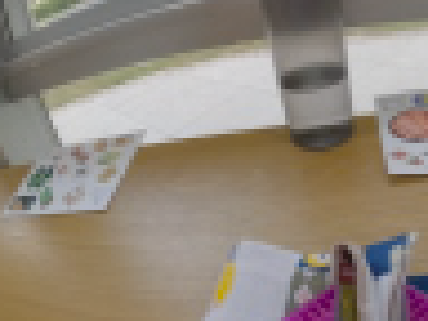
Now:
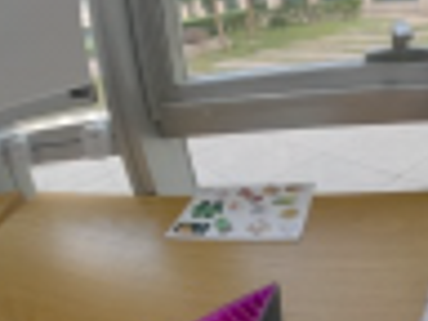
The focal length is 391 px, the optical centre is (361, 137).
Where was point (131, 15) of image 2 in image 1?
out of view
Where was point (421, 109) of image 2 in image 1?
[261, 21]
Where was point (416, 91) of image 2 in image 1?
out of view
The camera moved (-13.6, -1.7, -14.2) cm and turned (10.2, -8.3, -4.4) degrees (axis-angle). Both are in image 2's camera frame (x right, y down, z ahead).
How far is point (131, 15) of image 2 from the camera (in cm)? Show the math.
Match in image 1: out of view, so can't triangulate
Depth by eye ≈ 56.4 cm
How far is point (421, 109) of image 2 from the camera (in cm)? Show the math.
Match in image 1: (261, 21)
Lens distortion: too large to triangulate
Depth by eye ≈ 59.8 cm
